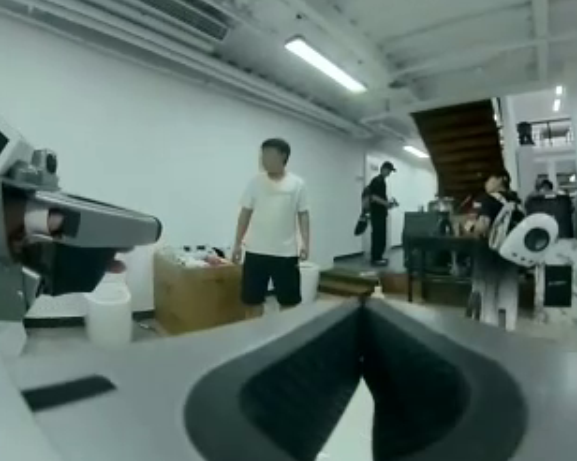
- Please compute the straight-line distance between the surface at (x=186, y=29) and the surface at (x=489, y=89). Answer in meters. Reply in plain English.
- The direct distance between the surface at (x=186, y=29) and the surface at (x=489, y=89) works out to 3.64 m.
- Report the depth value at the surface at (x=356, y=259). Answer in meters. Reply in plain English.
- The surface at (x=356, y=259) is at a depth of 5.24 m.
- Find the difference in distance from the camera, the surface at (x=147, y=68) versus the surface at (x=186, y=29). Answer in meters. Reply in plain English.
- The extra depth of the surface at (x=147, y=68) over the surface at (x=186, y=29) is 0.41 m.
- The surface at (x=184, y=105): more than 1 m from the lens or not? True or false?
- True.
- please estimate depth for the surface at (x=489, y=89)
Answer in meters. Reply in plain English.
- From the lens, the surface at (x=489, y=89) is about 2.68 m away.
- Where along the depth axis is the surface at (x=345, y=25), counting from the camera? Answer in meters. Reply in plain English.
- The surface at (x=345, y=25) is at a depth of 2.10 m.
